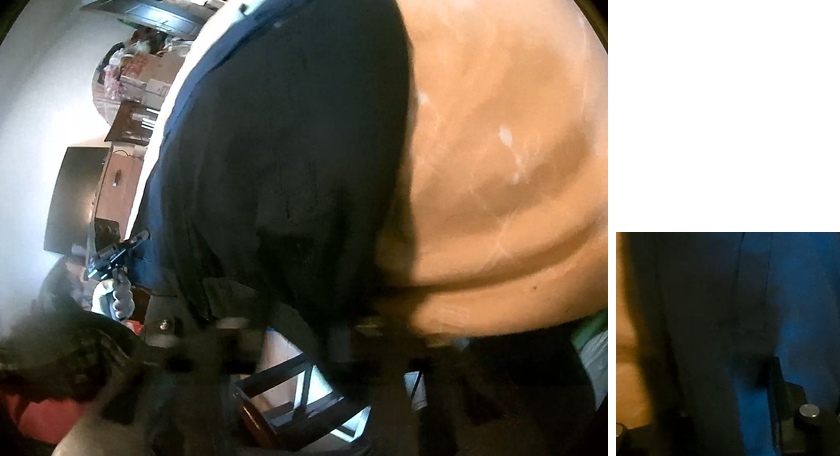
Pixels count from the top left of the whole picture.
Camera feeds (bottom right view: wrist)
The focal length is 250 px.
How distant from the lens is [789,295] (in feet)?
0.511

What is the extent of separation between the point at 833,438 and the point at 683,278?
9.4cm

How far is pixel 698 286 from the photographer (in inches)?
4.62

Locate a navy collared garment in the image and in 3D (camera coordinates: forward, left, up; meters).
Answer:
(754, 234), at (0.146, -0.017, 0.070)

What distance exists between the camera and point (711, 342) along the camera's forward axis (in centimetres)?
11.4

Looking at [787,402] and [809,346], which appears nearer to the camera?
[787,402]

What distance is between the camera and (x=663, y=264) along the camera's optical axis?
11.1 cm

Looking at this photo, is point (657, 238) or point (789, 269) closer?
point (657, 238)

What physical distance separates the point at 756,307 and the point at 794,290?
39 millimetres

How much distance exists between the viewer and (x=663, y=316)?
0.111 metres

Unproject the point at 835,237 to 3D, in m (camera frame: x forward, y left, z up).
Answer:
(0.216, -0.110, 0.106)

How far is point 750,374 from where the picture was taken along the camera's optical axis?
0.127 meters

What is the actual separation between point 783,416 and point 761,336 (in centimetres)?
5.9

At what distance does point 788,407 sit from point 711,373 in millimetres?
38

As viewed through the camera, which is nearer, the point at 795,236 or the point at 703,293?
the point at 703,293

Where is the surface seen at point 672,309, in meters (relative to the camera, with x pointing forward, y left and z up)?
(0.109, 0.025, 0.015)

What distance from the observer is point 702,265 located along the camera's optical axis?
0.396ft

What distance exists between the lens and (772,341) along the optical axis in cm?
14.0
